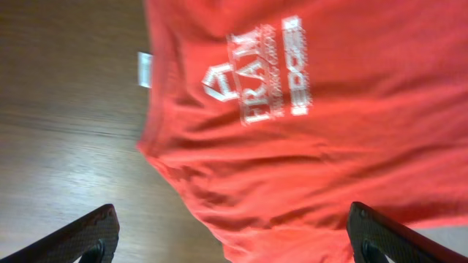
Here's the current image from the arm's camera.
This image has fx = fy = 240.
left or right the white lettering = Right.
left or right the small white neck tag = Left.
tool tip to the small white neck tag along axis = 17.4 cm.
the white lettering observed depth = 23.7 cm.
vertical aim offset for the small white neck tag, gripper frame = 2.3 cm up.
